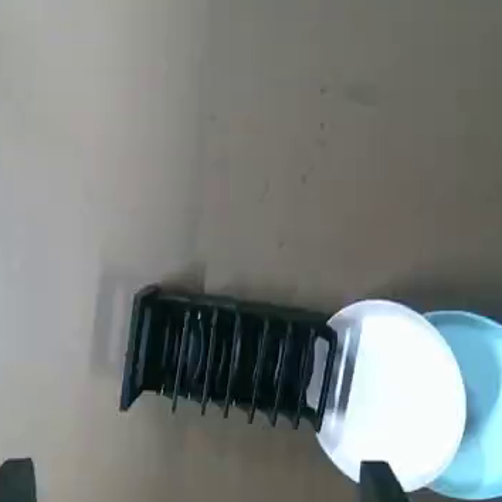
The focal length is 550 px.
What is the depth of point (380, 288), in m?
0.613
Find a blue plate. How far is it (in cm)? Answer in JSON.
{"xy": [495, 423], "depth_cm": 54.0}
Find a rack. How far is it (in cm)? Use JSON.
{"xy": [226, 358], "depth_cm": 58.9}
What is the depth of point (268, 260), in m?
0.612
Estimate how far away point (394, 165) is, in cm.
59.8
